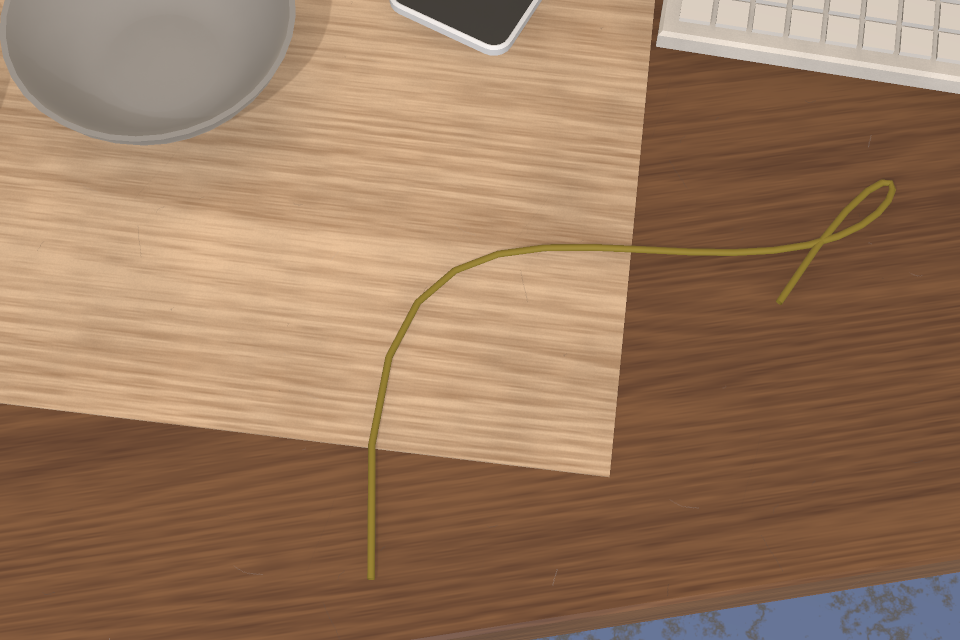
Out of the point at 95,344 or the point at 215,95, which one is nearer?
the point at 95,344

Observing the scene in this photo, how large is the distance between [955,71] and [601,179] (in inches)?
7.53

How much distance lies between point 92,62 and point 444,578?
12.94 inches

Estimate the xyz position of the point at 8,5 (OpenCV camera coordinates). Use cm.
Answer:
(-23.4, -15.6, 76.6)

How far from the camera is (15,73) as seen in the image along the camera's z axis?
2.457 ft

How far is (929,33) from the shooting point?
79.7cm

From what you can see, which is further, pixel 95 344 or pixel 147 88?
pixel 147 88

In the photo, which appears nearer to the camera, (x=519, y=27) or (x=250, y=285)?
(x=250, y=285)

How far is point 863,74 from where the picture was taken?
79.9cm

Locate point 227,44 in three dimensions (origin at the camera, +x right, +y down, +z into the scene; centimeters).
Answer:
(-13.2, -14.4, 80.5)

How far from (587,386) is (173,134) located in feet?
0.756

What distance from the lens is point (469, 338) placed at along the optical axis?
739 mm

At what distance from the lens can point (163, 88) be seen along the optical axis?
2.603ft

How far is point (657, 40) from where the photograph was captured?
80.5 centimetres

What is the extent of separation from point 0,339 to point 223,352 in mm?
107

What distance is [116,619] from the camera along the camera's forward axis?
26.81 inches

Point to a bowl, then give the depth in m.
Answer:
(144, 62), 0.800 m

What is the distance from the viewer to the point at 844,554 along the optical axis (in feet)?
2.283
